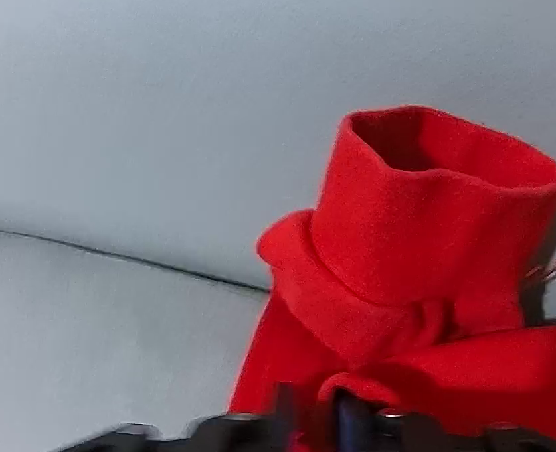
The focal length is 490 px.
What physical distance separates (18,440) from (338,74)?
18.9cm

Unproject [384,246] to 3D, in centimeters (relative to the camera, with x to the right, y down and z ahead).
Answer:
(2.7, 0.5, 12.6)

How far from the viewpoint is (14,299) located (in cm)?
23.0

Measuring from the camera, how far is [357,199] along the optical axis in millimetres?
125

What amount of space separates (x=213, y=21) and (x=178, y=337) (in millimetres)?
123

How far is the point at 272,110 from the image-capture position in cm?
17.6

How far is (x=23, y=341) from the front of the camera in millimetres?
209

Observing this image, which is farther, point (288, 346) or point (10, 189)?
point (10, 189)

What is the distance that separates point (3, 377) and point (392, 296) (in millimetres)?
178

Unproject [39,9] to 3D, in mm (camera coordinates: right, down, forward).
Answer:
(-116, -106, 204)

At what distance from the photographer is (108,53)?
0.197 meters

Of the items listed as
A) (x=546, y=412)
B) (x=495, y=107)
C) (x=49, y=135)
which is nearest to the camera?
(x=546, y=412)

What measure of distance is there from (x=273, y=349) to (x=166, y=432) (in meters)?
0.051

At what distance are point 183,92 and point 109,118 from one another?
45mm

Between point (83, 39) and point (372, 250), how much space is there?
161 mm

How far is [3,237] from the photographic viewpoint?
0.271 m

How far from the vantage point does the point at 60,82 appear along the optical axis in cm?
21.6

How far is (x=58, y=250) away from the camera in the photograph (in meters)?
0.249

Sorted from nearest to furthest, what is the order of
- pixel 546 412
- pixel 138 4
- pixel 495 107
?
pixel 546 412, pixel 495 107, pixel 138 4

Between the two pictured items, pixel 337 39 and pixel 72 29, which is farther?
pixel 72 29

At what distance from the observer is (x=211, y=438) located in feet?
0.270

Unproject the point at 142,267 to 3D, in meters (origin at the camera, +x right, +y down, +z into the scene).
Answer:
(-0.064, 0.019, 0.228)

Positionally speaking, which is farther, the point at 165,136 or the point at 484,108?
the point at 165,136
